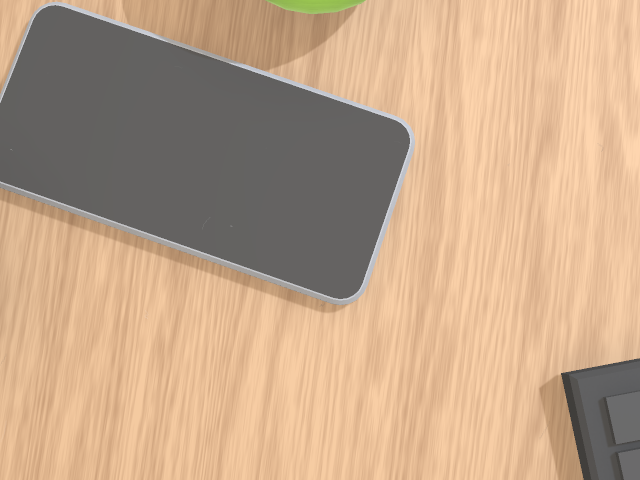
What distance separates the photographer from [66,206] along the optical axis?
310 millimetres

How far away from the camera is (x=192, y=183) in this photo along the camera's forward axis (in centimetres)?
31.0

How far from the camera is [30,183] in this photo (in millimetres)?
310

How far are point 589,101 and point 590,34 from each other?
2.6 centimetres

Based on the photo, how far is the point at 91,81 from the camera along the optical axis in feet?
1.030

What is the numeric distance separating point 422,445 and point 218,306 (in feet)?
0.294

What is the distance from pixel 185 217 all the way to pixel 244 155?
0.031 meters

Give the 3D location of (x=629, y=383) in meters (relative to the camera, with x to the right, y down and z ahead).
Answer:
(0.108, 0.050, 0.297)

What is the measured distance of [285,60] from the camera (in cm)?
32.4

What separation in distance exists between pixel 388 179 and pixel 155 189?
85 mm

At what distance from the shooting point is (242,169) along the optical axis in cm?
31.1

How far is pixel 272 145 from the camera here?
312 millimetres

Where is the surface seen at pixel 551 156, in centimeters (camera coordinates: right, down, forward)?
(8.7, -3.1, 32.0)

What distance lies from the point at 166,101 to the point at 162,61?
0.015 m

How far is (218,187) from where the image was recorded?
31.0cm

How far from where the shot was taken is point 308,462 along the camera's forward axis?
30.8 cm

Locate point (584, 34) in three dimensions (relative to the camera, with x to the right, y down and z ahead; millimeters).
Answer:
(101, -78, 325)

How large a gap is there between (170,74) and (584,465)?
8.05 inches
